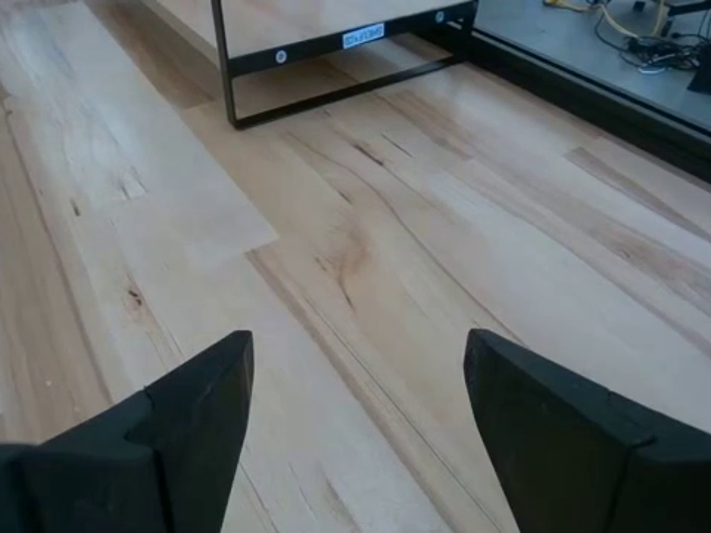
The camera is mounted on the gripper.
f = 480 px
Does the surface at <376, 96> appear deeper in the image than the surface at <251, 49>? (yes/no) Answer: yes
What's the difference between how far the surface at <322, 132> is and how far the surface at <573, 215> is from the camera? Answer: Approximately 5 cm.
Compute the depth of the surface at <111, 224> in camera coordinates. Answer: Estimated at 24 cm.
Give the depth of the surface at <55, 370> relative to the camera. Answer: Somewhere near 18 cm.
